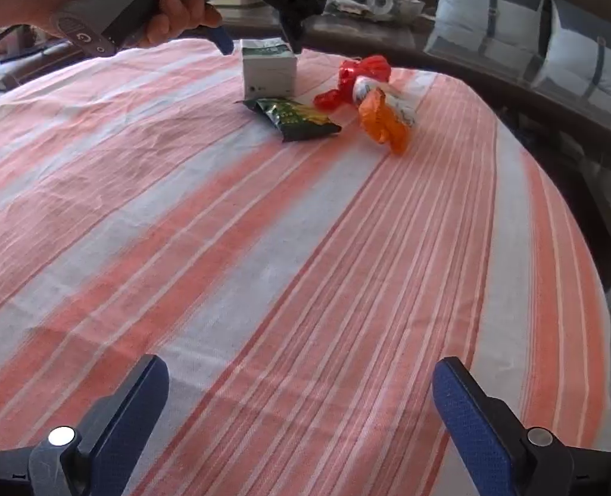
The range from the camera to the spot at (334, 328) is 5.6 in.
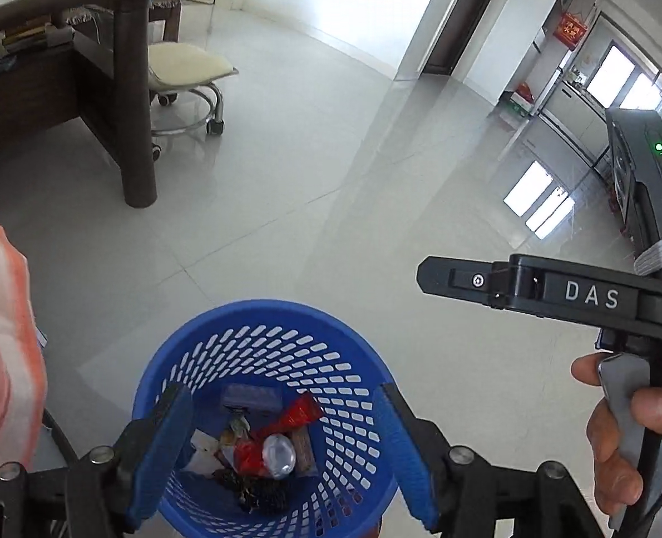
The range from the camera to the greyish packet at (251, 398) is 16.5 in.
